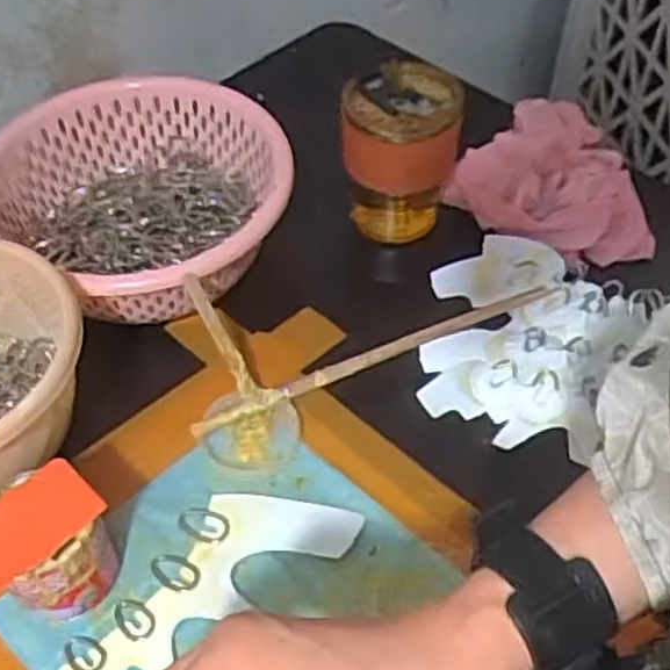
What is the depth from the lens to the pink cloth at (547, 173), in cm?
66.6
